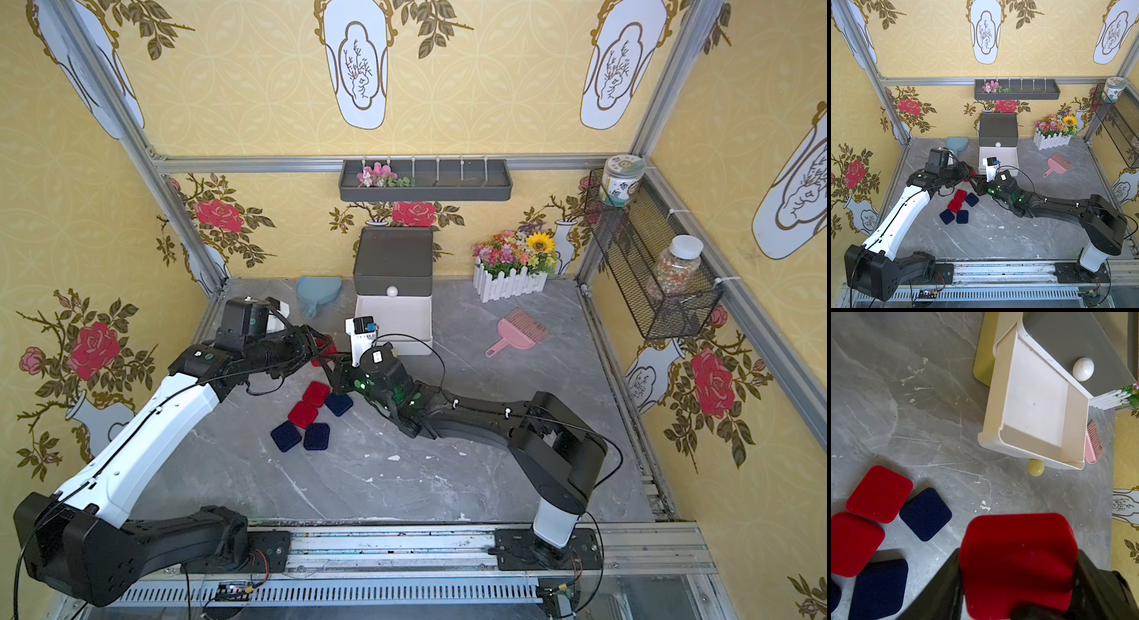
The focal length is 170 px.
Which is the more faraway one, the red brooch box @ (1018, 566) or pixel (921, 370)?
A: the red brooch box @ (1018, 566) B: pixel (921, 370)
B
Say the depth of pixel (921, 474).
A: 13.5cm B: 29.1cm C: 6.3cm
B
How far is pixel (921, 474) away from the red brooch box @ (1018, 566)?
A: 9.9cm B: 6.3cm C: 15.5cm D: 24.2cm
D
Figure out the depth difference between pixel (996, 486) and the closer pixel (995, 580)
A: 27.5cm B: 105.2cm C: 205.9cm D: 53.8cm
A
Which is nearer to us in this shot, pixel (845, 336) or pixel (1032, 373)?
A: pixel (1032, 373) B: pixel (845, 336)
B
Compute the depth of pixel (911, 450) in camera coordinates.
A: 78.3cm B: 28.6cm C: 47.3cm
B
